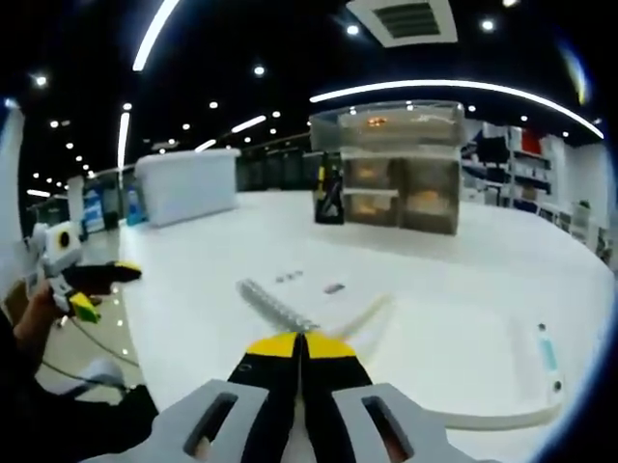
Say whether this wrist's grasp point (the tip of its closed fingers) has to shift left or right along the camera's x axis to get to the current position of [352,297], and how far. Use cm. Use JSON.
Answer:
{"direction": "right", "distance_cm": 3.0}

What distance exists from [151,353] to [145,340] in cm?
1.9

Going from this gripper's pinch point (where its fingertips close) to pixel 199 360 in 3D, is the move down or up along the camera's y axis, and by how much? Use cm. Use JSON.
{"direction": "down", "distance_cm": 2.3}

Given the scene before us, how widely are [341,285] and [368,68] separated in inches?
154.10

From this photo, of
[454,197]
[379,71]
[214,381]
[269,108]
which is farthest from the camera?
[269,108]

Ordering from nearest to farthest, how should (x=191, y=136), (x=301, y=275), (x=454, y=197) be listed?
1. (x=301, y=275)
2. (x=454, y=197)
3. (x=191, y=136)

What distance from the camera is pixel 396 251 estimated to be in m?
0.254

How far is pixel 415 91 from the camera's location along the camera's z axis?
9.633 feet

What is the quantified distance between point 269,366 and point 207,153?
2.374ft

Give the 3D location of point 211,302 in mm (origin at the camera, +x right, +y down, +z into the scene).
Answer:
(-85, 59, 170)

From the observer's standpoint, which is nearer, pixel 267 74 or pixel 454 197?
pixel 454 197

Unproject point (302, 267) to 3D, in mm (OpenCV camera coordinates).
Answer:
(-1, 33, 232)

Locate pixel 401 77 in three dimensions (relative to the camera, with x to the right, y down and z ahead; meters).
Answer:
(1.693, -2.809, 2.423)

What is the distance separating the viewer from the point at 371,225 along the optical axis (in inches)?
15.46

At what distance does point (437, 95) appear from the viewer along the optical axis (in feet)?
9.162

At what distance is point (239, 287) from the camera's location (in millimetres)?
195

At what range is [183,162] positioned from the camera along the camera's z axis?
1.837ft

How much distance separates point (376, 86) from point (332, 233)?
3877mm

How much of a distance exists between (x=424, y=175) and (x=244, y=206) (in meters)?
0.716

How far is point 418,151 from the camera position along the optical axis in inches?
11.48

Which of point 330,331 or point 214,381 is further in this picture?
point 330,331

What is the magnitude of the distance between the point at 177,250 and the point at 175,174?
0.376m

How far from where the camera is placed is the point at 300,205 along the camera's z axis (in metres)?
0.729

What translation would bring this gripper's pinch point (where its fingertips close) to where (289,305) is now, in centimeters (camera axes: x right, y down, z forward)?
(-2.3, -0.1, 3.4)

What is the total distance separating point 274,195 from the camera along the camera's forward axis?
1293mm

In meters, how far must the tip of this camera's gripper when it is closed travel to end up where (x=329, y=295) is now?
0.045

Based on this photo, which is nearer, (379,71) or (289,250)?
(289,250)
